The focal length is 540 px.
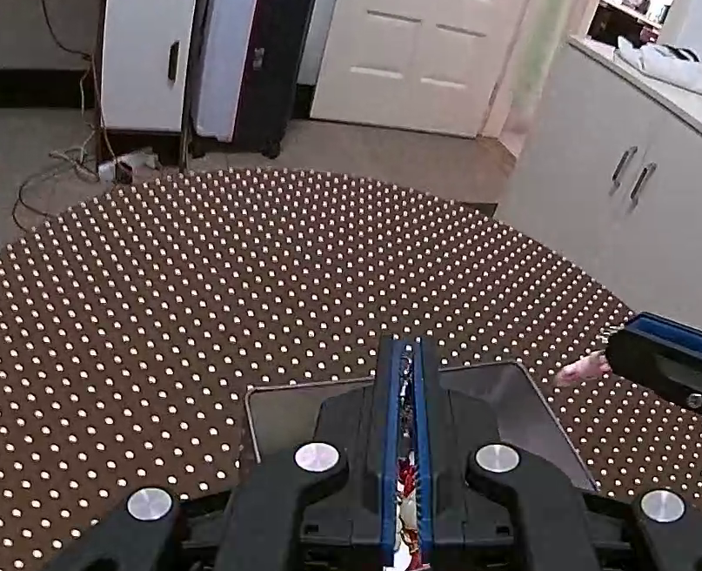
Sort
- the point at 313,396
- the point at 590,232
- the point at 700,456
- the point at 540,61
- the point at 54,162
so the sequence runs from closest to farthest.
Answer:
the point at 313,396 < the point at 700,456 < the point at 590,232 < the point at 54,162 < the point at 540,61

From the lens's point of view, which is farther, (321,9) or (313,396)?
(321,9)

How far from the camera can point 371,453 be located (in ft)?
0.280

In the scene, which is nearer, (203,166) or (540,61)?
(203,166)

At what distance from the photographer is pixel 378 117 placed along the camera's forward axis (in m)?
2.295

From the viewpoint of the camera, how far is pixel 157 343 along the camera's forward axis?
0.316 m

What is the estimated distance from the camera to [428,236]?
467mm

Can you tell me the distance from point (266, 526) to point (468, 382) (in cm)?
21.6

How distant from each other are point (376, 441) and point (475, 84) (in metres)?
2.455

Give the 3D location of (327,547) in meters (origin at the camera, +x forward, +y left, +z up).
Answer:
(0.069, 0.004, -0.037)

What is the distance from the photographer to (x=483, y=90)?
2308 millimetres

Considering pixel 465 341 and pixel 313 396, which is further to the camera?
pixel 465 341

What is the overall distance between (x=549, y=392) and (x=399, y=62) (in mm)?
2051

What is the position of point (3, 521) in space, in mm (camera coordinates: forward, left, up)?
(204, 173, -121)

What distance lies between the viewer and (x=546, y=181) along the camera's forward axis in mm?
1326

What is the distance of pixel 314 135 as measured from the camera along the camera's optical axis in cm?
215.8

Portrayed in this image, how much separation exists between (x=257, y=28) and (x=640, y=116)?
1.169 m

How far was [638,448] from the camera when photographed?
323 millimetres

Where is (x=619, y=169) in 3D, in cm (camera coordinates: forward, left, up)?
(108.5, -60.9, 25.4)

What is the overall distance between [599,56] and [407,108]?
127.0cm

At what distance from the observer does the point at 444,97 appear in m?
2.297

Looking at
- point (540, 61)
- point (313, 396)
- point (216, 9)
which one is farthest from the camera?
point (540, 61)

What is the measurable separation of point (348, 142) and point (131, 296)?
1950 mm
